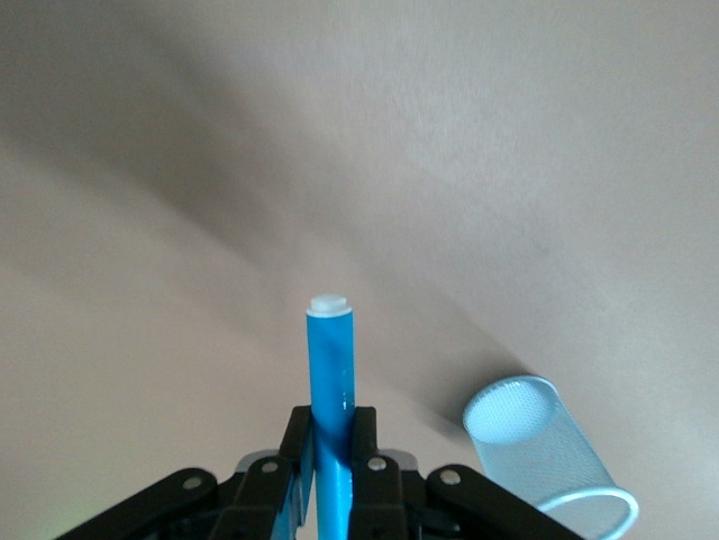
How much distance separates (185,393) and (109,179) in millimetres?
157

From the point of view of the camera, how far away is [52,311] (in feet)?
0.842

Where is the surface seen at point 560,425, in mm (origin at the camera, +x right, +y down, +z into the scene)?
(137, 107, 299)

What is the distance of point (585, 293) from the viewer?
295 millimetres

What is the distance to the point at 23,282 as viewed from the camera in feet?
0.803

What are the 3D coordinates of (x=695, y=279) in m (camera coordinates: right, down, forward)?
(0.233, 0.005, 0.300)

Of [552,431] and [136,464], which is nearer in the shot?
[552,431]

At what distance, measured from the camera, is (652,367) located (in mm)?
345

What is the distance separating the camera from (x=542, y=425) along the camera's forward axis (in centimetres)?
29.8

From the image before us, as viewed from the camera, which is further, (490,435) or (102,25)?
(490,435)

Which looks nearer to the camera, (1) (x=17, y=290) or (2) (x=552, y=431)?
(1) (x=17, y=290)

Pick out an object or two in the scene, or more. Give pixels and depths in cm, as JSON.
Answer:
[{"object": "slim bright blue felt-tip marker", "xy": [333, 383], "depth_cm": 14.0}]

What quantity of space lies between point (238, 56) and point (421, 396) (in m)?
0.258

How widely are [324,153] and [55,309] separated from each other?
18.6 centimetres

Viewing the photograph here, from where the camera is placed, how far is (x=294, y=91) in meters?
0.207

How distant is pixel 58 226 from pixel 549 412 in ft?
1.080

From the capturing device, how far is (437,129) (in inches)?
8.84

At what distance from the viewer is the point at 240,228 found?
0.795ft
